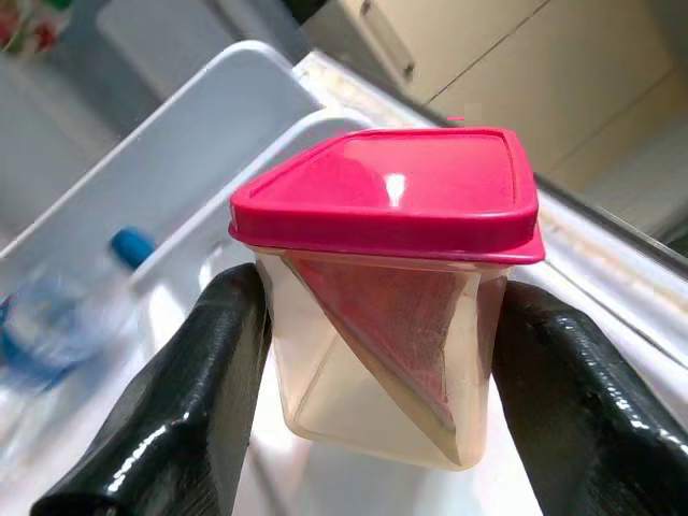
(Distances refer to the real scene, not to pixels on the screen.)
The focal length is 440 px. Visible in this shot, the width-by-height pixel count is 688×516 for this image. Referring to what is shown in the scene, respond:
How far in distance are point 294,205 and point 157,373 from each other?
0.036m

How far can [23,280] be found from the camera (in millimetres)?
294

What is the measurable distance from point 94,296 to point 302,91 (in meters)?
0.205

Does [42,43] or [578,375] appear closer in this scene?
[578,375]

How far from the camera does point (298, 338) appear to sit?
0.100 metres

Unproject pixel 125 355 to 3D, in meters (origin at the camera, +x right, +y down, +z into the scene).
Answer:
(-0.136, 0.064, 0.272)

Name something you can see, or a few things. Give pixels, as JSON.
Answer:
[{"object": "clear plastic container", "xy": [392, 291]}]

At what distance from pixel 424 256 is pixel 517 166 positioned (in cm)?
4.3

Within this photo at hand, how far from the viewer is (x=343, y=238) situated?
7.6 cm

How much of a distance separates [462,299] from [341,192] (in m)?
0.031

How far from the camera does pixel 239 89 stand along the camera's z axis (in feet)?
0.932

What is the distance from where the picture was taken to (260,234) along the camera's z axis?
0.082m

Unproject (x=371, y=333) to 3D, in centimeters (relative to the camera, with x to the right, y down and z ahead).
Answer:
(0.6, 1.7, 9.2)

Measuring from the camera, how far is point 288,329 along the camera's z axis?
3.91 inches

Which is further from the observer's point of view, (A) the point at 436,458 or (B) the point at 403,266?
(A) the point at 436,458

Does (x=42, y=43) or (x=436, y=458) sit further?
(x=42, y=43)

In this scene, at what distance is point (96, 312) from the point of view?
305 millimetres

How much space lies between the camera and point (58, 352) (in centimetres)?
26.3
